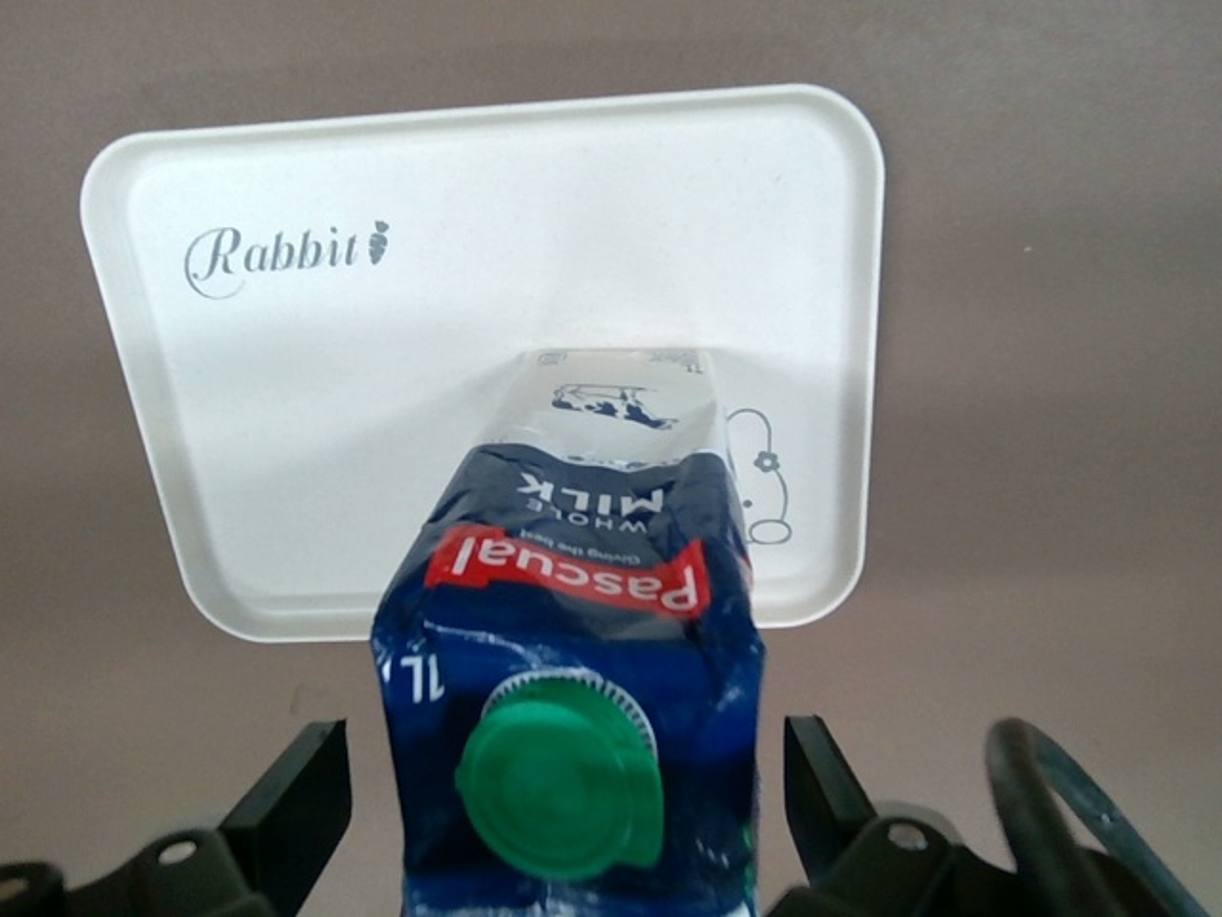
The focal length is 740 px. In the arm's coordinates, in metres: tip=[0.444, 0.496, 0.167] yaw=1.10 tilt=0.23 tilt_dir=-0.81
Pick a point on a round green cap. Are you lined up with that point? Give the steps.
Round green cap: at (558, 778)
Going straight down, the gripper lands at: (567, 730)
Gap right in the image: about 0.004 m
Gap up in the image: about 0.025 m, ignoring height (the point only appears below the landing spot because of the viewpoint)
Image right, in the arm's axes = (cos(yaw), sin(yaw)) = (cos(1.10), sin(1.10)) = (0.454, 0.891)
Image up, in the arm's axes = (-sin(yaw), cos(yaw)) = (-0.891, 0.454)
Move = gap right * image right + gap up * image up = 0.004 * (0.454, 0.891) + 0.025 * (-0.891, 0.454) = (-0.020, 0.015) m
New position = tip + move = (0.444, 0.496) + (-0.020, 0.015) = (0.424, 0.511) m
Length of the move = sqrt((-0.020)^2 + 0.015^2) = 0.025 m
Lined up (within 0.02 m)? 0.025 >= 0.02, so no
